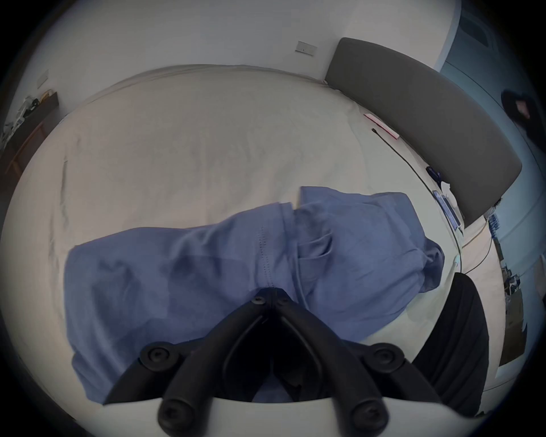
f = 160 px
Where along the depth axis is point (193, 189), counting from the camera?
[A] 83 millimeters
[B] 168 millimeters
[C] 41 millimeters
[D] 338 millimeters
B

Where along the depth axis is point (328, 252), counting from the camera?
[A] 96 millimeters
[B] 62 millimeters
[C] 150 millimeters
C

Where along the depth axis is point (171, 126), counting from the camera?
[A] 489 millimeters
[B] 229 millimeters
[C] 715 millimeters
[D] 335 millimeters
B

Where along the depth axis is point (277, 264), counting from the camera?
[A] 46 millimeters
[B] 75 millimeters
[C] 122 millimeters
C

